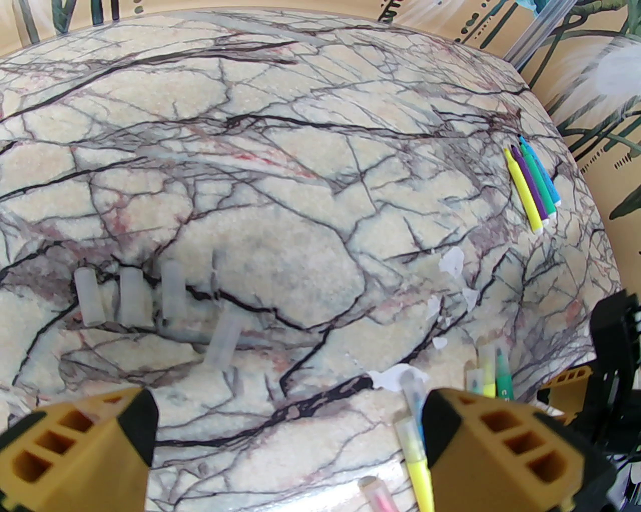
Looking at this photo, what's the depth of pixel [393, 122]? around 31.7cm
Say whether pixel [193, 295] is located less than 9cm from the camera that shot this. Return a boolean. false
From the camera, how far is pixel [252, 143]? around 26.2cm
How much distance separates the camera from pixel [321, 255]? around 24.0cm
10cm — is pixel [271, 168] closer than that to the camera? Return a boolean. false
Give me the range from the camera to pixel [205, 414]. around 18.2cm
Need depth of pixel [94, 406] from the camera. around 7.1cm
